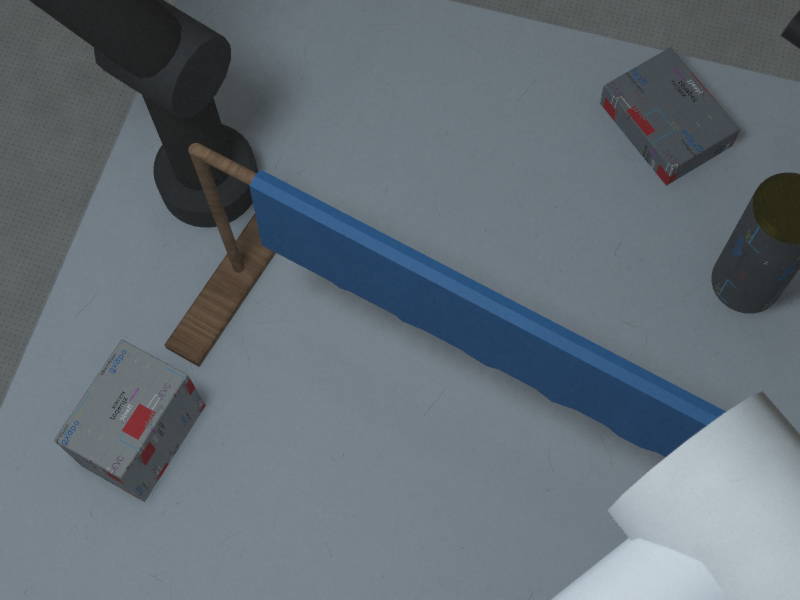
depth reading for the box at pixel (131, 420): 81.6cm
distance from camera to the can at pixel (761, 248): 81.5cm
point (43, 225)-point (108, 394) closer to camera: Point (108, 394)
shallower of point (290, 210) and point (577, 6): Point (290, 210)
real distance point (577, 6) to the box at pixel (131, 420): 142.0cm
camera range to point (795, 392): 89.1cm
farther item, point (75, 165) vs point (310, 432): Point (75, 165)
